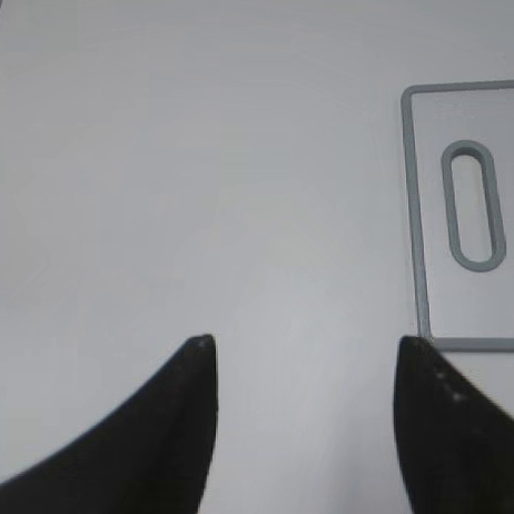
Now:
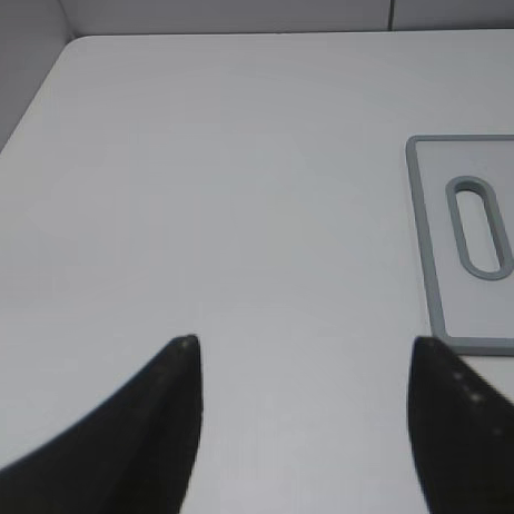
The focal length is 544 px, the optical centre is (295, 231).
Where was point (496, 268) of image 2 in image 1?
[487, 257]
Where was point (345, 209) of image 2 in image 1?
[335, 186]
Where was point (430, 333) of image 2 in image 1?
[415, 331]
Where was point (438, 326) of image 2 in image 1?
[424, 327]
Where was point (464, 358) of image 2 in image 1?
[448, 356]
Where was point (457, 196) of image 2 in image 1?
[453, 165]
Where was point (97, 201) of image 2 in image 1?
[79, 185]
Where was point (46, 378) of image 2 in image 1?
[59, 387]
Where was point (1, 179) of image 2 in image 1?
out of view
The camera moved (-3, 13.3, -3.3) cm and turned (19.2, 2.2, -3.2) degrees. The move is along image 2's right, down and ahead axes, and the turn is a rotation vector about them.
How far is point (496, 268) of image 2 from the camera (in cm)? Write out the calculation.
Match in image 1: (487, 257)
Lens distortion: small
Without the rotation = (487, 257) rotated by (-19.2, -2.2, 3.2) degrees = (471, 460)
Disparity in y = 460 - 268 = 192 px
Pixels from centre = 460 - 231 = 229 px
Depth = (focal length * move down - pixels from centre * move ahead) / disparity = (544 * 13.3 - 229 * (-3.3)) / 192 = (7235.2 - (-755.7)) / 192 = 7990.9 / 192 = 41.6 cm
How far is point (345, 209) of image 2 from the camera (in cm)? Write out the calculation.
Match in image 1: (335, 186)
Lens distortion: small
Without the rotation = (335, 186) rotated by (-19.2, -2.2, 3.2) degrees = (312, 373)
Disparity in y = 373 - 209 = 164 px
Pixels from centre = 373 - 231 = 142 px
Depth = (focal length * move down - pixels from centre * move ahead) / disparity = (544 * 13.3 - 142 * (-3.3)) / 164 = (7235.2 - (-468.6)) / 164 = 7703.8 / 164 = 47.0 cm
